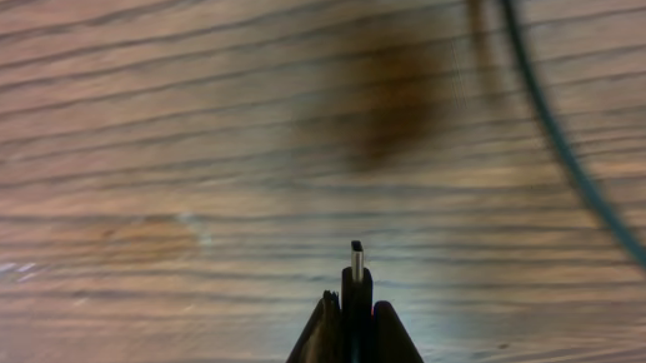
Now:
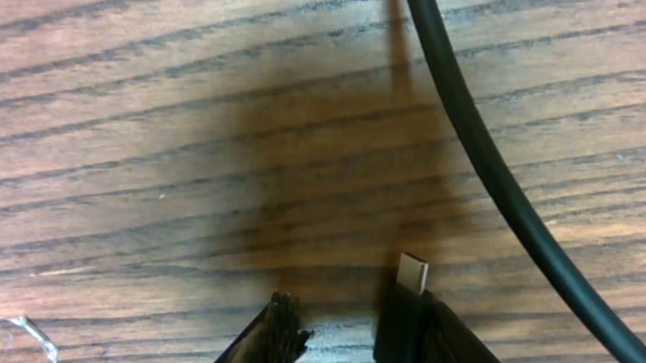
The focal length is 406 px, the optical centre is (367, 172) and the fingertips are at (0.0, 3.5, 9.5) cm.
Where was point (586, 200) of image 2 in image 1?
[612, 144]
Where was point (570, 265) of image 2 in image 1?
[594, 194]
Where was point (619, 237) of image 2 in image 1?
[632, 172]
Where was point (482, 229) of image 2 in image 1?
[532, 163]
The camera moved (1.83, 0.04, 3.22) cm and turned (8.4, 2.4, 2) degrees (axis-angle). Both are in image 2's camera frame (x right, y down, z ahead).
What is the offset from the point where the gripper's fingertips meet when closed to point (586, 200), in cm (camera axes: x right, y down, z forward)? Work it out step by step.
Same point in image 1: (612, 144)
Lens distortion: small
Corrected for the turn = (612, 144) rotated by (-8.4, -2.4, -2) degrees = (589, 196)
Shift in y = 196 - 200 = -4 px, too small to triangulate
Depth by eye ≈ 9.4 cm
Right of the camera = (x - centre x) × depth / focal length = (586 - 367) × 9.4 / 406 = 5.1 cm
Down from the camera = (y - centre y) × depth / focal length = (200 - 172) × 9.4 / 406 = 0.6 cm
Offset = (right, down, depth) - fingertips = (5.1, 0.6, 9.4) - (0.0, 3.5, 9.5) = (5.1, -2.9, -0.1) cm
Is that point where the fingertips would close? no
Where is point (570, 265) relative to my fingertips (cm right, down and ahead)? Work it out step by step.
Same point in image 1: (594, 194)
Lens distortion: small, but there's too little parallax to triangulate reliably
Depth by eye ≈ 9.3 cm
Right of the camera = (x - centre x) × depth / focal length = (570 - 367) × 9.3 / 406 = 4.7 cm
Down from the camera = (y - centre y) × depth / focal length = (265 - 172) × 9.3 / 406 = 2.1 cm
Offset = (right, down, depth) - fingertips = (4.7, 2.1, 9.3) - (0.0, 3.5, 9.5) = (4.7, -1.4, -0.2) cm
Is that point where the fingertips would close? maybe
